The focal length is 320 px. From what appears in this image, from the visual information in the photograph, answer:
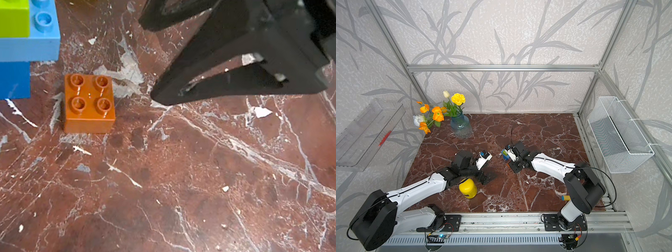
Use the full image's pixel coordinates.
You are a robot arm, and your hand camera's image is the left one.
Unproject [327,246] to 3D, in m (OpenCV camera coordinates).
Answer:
(0.115, 0.083, 0.249)

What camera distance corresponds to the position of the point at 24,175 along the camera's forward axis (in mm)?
185

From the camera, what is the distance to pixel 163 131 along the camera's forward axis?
0.236 m

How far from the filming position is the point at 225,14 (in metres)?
0.126

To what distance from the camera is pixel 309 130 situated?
292 millimetres

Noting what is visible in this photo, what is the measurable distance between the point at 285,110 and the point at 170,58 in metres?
0.109

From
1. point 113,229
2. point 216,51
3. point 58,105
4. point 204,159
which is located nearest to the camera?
point 216,51

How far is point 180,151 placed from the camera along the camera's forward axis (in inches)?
9.22

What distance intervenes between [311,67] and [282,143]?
5.61 inches

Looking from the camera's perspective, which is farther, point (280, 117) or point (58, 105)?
point (280, 117)

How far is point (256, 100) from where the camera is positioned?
0.283 meters

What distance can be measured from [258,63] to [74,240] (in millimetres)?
135

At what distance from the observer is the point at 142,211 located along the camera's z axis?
20.5 cm

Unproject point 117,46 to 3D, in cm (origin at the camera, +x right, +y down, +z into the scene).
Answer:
(-4.1, -5.9, 25.3)

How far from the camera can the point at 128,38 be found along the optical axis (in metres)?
0.260

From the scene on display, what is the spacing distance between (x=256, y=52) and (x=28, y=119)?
0.145 m
